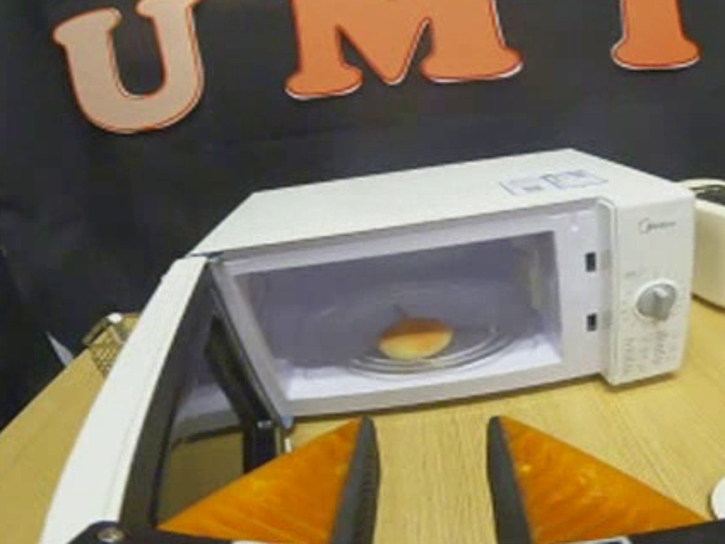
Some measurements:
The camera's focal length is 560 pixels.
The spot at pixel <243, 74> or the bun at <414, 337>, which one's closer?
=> bun at <414, 337>
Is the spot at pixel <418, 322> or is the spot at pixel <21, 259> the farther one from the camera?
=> spot at pixel <21, 259>
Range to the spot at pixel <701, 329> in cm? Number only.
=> 53.5
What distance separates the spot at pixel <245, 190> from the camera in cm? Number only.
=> 92.0
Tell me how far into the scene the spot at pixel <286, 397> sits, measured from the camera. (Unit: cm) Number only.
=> 50.5
